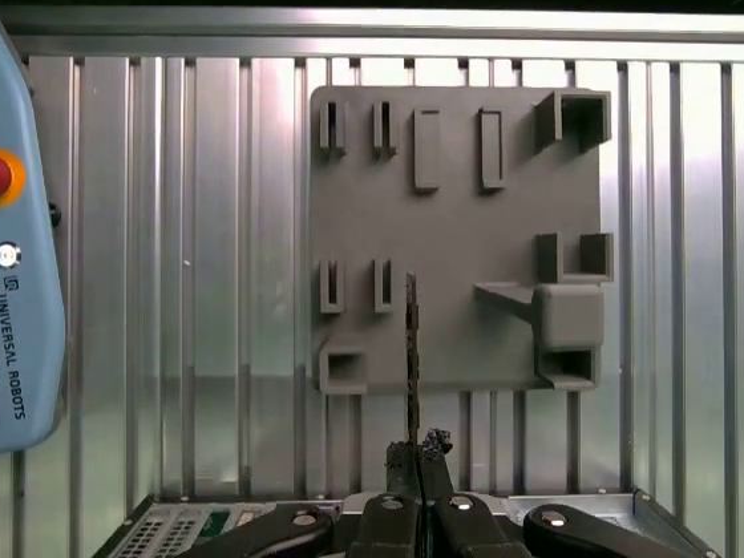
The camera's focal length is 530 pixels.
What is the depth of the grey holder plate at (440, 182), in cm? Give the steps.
Physical size ≈ 21.6 cm
Edge pixels: (460, 88), (460, 389)
Apparent size = 389 - 88 = 301 px
Depth = focal length * physical size / apparent size = 530 * 21.6 / 301 = 38.0 cm
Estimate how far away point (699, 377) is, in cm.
38.6
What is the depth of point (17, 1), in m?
1.16
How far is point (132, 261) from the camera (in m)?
0.37
